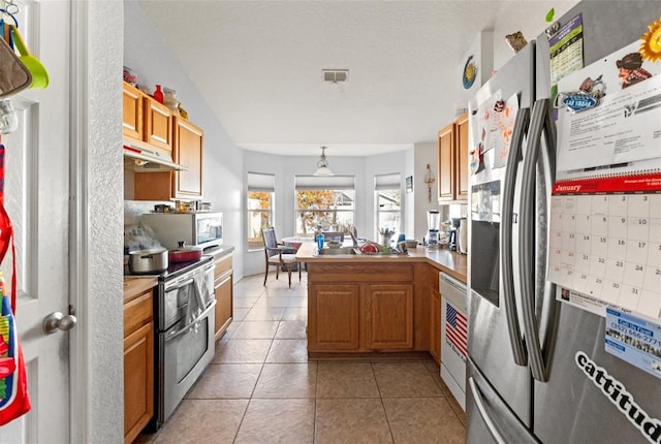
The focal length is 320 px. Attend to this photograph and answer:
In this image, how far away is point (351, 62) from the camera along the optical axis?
2.96 m

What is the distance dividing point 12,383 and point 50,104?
793 mm

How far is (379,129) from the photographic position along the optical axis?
5.04 meters

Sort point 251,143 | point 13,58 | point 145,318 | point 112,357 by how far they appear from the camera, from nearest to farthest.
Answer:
point 13,58 < point 112,357 < point 145,318 < point 251,143

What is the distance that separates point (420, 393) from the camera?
2307mm

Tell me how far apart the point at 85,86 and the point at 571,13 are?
147 cm

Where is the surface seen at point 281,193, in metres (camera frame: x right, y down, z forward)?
(-1.11, -0.64, 7.29)

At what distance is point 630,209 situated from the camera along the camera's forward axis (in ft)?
2.06

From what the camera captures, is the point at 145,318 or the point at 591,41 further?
the point at 145,318

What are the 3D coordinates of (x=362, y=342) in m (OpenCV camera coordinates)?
(0.27, 1.03, 2.78)

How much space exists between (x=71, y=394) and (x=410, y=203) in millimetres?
5831

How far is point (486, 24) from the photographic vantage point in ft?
7.76

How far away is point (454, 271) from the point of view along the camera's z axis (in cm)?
217

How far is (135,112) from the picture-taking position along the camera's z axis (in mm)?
1989

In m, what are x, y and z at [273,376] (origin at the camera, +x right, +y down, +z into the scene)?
(-0.45, 1.21, 2.54)

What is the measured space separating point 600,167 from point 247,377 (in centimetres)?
257

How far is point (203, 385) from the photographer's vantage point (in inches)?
94.3

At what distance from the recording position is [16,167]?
2.99ft

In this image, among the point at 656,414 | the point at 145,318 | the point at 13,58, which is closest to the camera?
the point at 656,414

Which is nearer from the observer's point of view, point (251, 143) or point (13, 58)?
point (13, 58)

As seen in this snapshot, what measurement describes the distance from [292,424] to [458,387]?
3.62 feet

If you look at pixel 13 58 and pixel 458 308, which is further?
pixel 458 308

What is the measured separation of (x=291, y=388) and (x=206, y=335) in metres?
0.79
